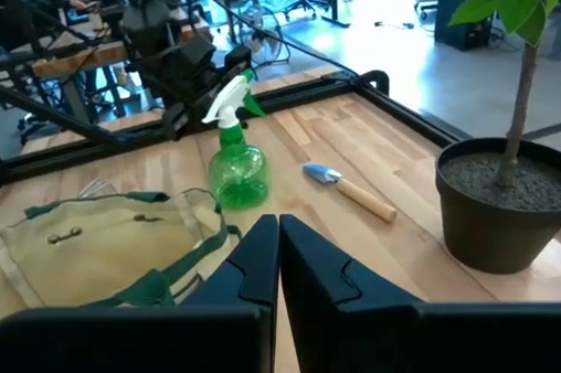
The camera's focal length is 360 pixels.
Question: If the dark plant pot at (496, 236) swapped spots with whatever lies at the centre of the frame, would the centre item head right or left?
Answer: right

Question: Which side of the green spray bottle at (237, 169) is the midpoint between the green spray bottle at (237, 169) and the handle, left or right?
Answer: right

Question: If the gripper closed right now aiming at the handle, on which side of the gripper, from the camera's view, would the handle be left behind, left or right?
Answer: right

